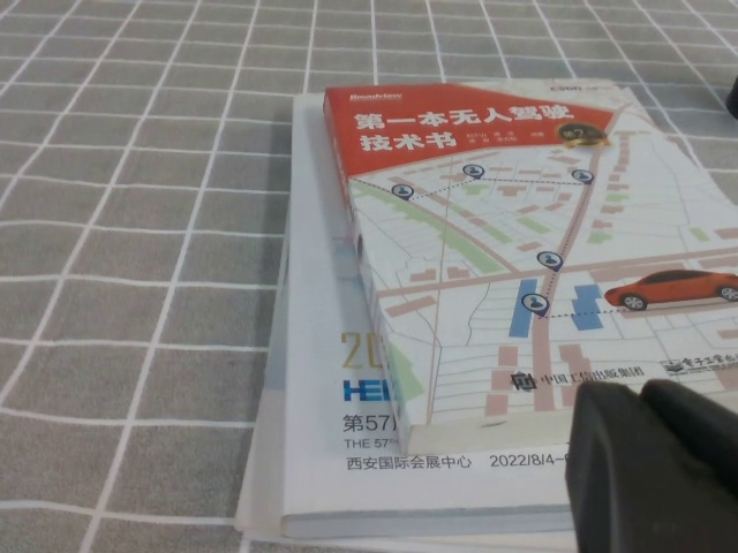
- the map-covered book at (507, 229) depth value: 11.9 inches.
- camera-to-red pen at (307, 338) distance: No red pen visible.
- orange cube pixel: No orange cube in this image.
